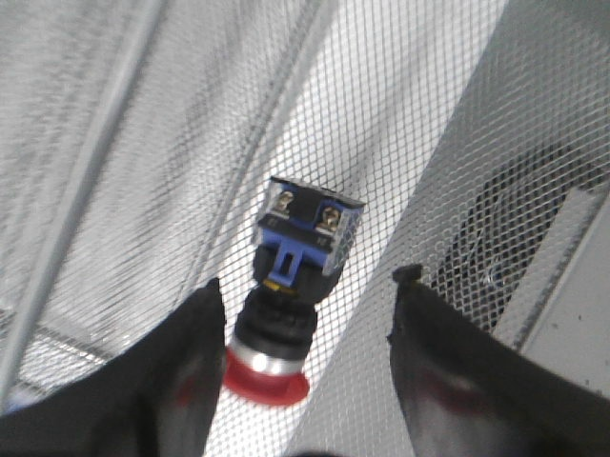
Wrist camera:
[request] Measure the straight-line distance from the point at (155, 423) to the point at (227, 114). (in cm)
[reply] Just about 22.4 cm.
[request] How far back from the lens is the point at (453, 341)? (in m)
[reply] Estimated at 0.083 m.
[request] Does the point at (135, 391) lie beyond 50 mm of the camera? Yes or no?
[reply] Yes
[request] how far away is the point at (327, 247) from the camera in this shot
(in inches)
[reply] It's 6.5 in away.
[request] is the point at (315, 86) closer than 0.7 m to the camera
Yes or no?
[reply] Yes
